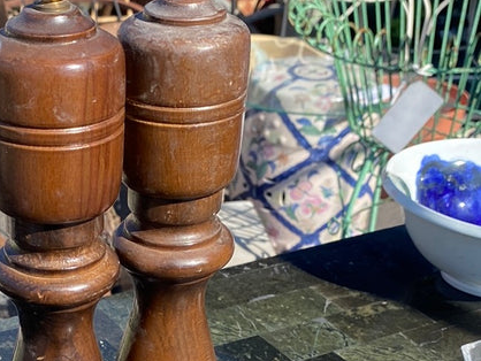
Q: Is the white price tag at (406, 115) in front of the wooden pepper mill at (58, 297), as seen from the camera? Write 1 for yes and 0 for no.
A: 0
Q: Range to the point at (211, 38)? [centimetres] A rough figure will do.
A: 86 cm.
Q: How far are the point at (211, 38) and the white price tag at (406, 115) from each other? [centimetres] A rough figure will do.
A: 63 cm.
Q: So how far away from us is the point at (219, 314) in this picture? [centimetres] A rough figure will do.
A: 133 cm.
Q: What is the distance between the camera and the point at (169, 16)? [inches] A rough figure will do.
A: 34 in.
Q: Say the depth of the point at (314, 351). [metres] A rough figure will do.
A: 1.28 m.
